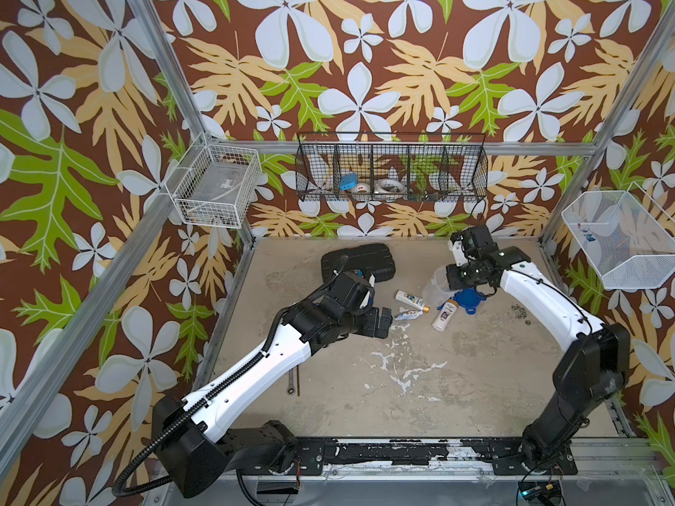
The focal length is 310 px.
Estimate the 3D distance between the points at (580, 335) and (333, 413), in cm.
62.9
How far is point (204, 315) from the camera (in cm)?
97.5
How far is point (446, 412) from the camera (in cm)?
83.4
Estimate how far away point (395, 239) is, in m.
1.247
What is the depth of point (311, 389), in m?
0.872
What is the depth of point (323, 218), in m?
1.208
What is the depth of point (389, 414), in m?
0.829
